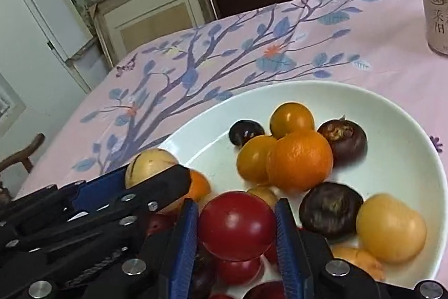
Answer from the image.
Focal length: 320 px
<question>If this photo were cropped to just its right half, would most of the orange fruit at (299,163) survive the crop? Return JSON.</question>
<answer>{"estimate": "yes"}</answer>
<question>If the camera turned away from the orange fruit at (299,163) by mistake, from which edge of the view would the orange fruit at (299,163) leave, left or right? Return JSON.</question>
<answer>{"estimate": "right"}</answer>
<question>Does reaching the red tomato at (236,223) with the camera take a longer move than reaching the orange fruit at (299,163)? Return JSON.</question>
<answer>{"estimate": "no"}</answer>
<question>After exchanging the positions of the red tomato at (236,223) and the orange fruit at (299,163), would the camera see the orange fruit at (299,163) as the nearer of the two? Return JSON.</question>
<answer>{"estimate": "yes"}</answer>
